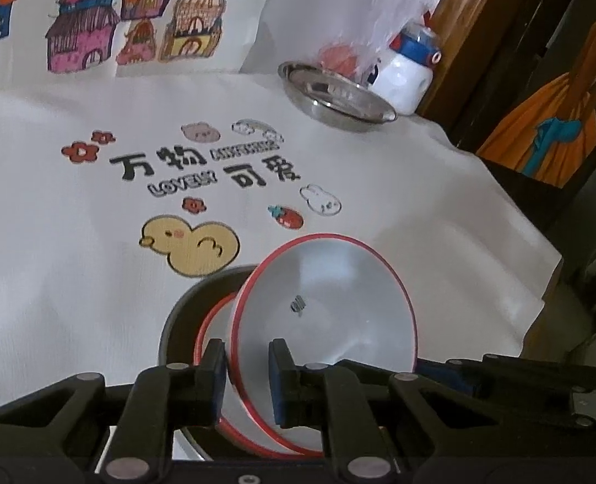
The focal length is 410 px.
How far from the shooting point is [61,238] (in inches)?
9.38

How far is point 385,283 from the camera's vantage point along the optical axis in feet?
0.596

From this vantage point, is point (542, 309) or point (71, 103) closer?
point (71, 103)

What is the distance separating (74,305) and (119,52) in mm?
317

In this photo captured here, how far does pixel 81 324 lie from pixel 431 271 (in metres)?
0.309

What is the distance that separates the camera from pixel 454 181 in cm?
57.1

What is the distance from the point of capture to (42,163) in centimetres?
27.4

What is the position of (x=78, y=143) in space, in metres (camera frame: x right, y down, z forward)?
(-0.184, -0.086, 0.309)

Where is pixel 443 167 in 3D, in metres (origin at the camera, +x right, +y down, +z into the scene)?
(0.223, -0.113, 0.595)

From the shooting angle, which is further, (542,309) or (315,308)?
(542,309)

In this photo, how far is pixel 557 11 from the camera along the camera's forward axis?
72.3 cm

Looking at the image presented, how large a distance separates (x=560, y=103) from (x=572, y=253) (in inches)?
35.81

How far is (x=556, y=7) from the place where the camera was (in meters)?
0.716

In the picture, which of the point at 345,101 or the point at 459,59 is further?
the point at 459,59

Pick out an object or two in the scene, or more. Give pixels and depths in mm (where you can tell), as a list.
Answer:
- grey metal plate (184, 312)
- plastic bag (405, 4): 534 mm
- printed white cloth (25, 213): 237 mm
- white bottle (402, 75): 628 mm
- steel dish (336, 97)

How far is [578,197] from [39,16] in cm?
179.3

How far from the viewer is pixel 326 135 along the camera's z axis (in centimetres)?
50.2

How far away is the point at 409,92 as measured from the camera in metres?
0.647
